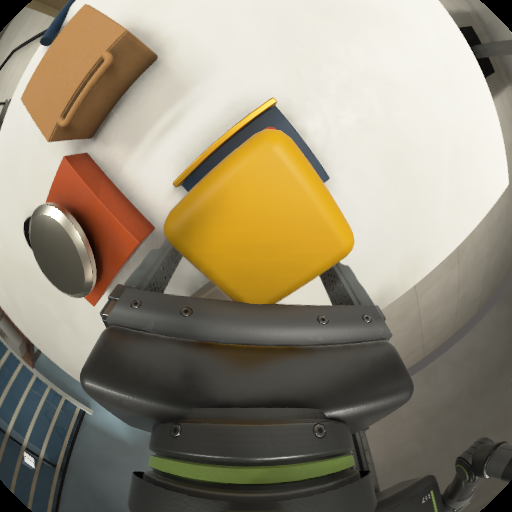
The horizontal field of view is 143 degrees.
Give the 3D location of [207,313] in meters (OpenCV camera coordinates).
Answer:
(-0.017, 0.020, 0.070)

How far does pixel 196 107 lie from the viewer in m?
0.21

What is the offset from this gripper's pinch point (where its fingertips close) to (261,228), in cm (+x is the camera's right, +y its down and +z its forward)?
(0.6, -0.4, -10.1)

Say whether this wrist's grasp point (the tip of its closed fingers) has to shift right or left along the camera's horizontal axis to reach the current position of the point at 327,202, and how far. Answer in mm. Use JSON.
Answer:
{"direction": "right", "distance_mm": 26}

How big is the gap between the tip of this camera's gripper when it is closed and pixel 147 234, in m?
0.18

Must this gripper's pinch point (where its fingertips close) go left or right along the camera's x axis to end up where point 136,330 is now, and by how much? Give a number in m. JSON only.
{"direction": "left", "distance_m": 0.037}

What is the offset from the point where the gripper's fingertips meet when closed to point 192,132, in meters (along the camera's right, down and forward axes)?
(-0.078, -0.155, 0.059)

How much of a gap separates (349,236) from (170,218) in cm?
6.1

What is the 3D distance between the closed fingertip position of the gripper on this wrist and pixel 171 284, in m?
0.23

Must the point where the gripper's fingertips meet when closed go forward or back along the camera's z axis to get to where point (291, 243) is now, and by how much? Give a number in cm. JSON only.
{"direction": "back", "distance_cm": 9.9}

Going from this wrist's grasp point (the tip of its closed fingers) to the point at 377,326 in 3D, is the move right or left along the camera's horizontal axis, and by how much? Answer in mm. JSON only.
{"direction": "right", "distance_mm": 53}

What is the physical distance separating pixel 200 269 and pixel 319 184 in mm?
49

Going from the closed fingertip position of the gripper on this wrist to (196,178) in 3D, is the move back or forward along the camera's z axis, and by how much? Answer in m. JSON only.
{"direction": "forward", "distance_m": 0.066}

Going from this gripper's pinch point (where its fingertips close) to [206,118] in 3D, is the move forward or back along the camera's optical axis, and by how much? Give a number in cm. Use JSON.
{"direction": "forward", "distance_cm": 5.1}

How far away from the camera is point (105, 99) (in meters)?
0.16

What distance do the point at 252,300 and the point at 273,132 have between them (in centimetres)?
5.8

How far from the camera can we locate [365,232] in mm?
296

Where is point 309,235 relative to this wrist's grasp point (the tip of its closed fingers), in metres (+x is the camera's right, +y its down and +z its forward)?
(0.021, -0.002, -0.100)

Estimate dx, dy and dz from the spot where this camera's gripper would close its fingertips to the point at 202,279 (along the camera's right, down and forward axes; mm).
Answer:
(-85, 44, 166)

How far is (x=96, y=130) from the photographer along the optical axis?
199 mm
